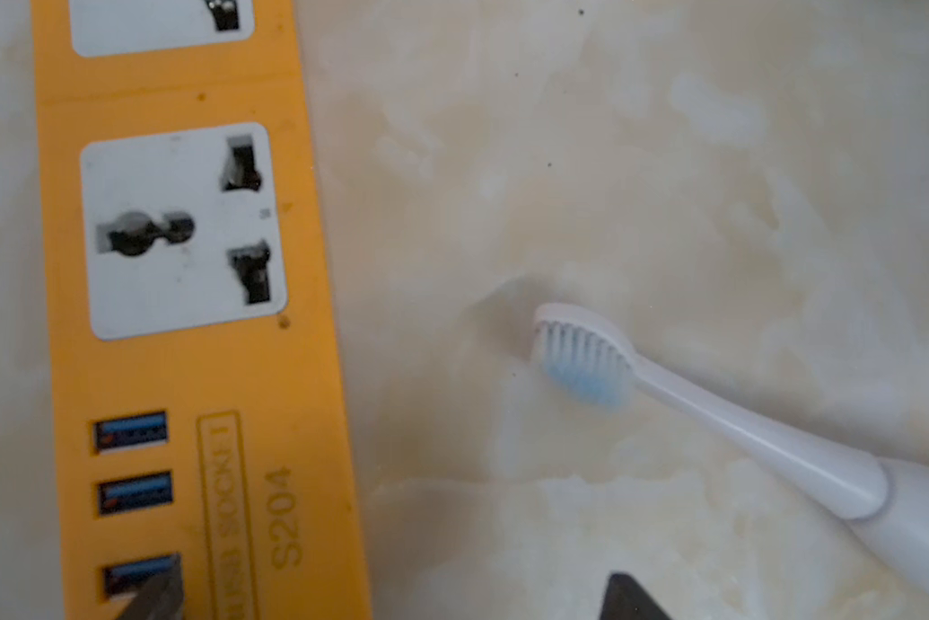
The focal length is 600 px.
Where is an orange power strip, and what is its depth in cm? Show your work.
Pixel: (196, 101)
Opposite edges: (46, 290), (327, 269)
Size in pixels = sqrt((327 - 46)**2 + (290 - 269)**2) = 282 px
Physical size ~ 4.8 cm
Distance from the camera = focal length * physical size / size in pixels = 600 * 4.8 / 282 = 10.2 cm
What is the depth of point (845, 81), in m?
0.156
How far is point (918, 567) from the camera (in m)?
0.120
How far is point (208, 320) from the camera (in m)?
0.103
